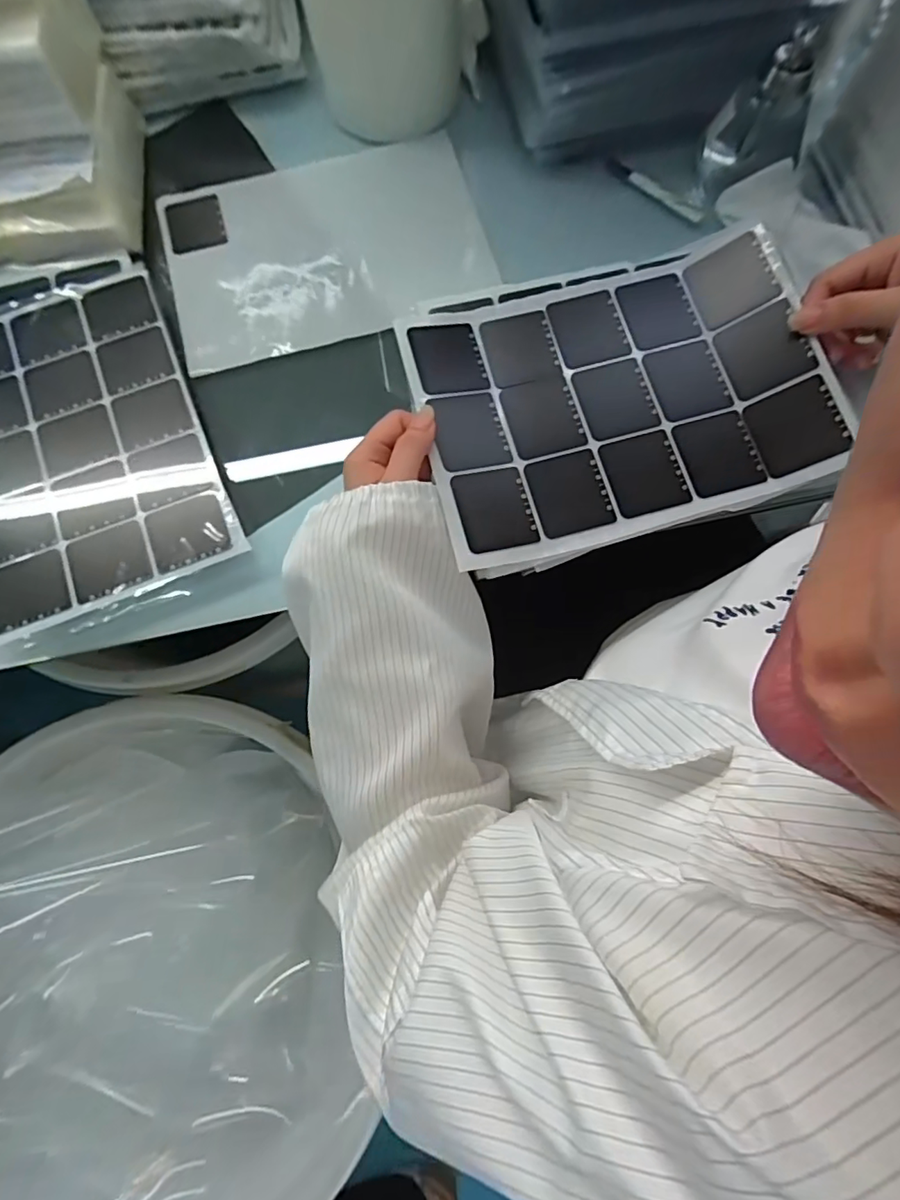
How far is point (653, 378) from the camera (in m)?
0.356
